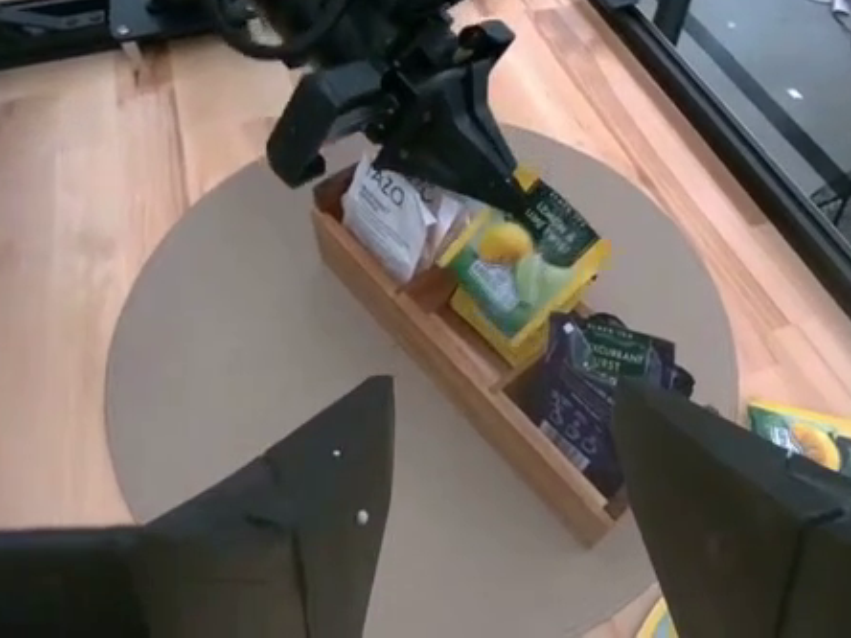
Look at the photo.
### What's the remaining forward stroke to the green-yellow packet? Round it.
~0.22 metres

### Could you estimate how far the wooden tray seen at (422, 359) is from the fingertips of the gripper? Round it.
~0.25 metres

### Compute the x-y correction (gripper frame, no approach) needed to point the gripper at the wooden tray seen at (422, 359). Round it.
Left 0.03 metres / down 0.10 metres

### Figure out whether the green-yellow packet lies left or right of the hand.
Right

